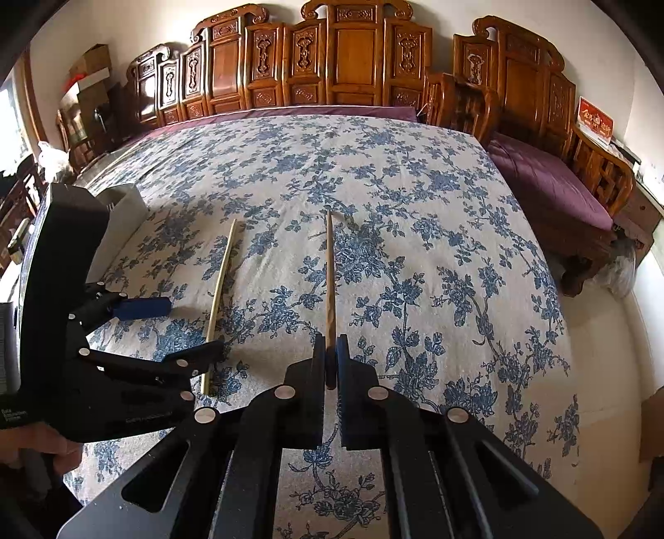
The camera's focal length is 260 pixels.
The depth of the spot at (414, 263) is 9.0 in.
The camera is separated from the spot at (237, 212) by 11.4 in.
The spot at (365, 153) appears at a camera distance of 14.8 in.
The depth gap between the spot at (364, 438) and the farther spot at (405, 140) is 14.0 in.
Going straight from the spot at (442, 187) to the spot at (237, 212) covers 10.8 in.
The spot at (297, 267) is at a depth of 9.1 in.
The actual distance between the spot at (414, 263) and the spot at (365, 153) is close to 9.5 in.
